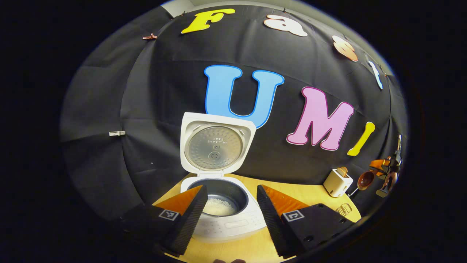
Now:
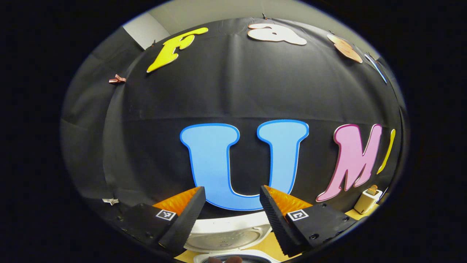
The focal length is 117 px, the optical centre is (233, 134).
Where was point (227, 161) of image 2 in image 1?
[231, 88]
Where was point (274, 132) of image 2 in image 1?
[262, 76]
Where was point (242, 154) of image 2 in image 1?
[241, 84]
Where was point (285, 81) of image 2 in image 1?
[277, 52]
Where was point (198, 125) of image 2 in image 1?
[218, 65]
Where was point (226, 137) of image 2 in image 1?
[234, 73]
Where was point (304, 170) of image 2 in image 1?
[277, 105]
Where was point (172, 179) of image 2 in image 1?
[187, 101]
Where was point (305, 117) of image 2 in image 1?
[284, 74]
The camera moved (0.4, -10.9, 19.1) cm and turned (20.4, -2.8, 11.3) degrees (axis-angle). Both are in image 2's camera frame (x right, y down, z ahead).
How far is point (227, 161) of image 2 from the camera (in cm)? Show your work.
Same point in image 1: (231, 88)
Lens distortion: too large to triangulate
Depth by eye ~ 26.4 cm
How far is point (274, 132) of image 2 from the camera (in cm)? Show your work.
Same point in image 1: (262, 76)
Lens distortion: too large to triangulate
Depth by eye ~ 24.0 cm
